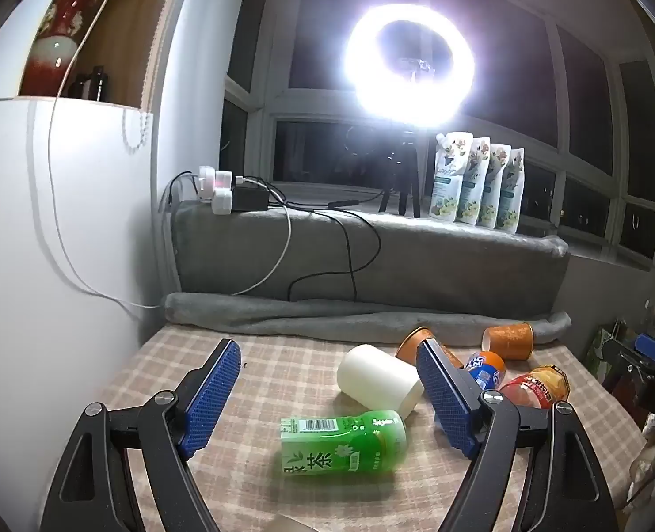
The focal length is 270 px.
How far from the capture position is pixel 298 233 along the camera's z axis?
17.44 inches

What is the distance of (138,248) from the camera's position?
0.413 meters

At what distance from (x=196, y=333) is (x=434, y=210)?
58.4 centimetres

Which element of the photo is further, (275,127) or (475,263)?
(275,127)

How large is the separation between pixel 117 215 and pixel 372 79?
517mm

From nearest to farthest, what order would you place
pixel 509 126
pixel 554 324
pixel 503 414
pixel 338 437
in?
pixel 503 414 → pixel 338 437 → pixel 554 324 → pixel 509 126

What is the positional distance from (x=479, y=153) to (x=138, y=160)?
73.7cm

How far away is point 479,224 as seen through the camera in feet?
2.019

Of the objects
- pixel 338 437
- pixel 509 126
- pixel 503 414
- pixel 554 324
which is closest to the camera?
pixel 503 414

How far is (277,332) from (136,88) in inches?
20.32

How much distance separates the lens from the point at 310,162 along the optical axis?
45.78 inches

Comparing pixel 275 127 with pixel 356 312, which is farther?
pixel 275 127

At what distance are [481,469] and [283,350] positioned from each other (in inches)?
15.26

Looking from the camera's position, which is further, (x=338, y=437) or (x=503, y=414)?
(x=338, y=437)

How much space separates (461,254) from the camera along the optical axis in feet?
1.450

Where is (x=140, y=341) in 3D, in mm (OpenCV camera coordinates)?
(-358, 143, 418)

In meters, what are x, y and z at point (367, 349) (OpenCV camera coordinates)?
(0.049, 0.102, 0.318)

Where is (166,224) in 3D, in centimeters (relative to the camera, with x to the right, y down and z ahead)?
(-30.0, -7.9, 44.2)

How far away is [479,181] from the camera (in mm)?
559

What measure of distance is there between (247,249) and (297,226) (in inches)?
3.81

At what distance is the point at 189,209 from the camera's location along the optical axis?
1.447 ft

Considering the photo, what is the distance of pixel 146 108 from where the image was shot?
0.354 m

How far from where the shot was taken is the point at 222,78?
59.5cm
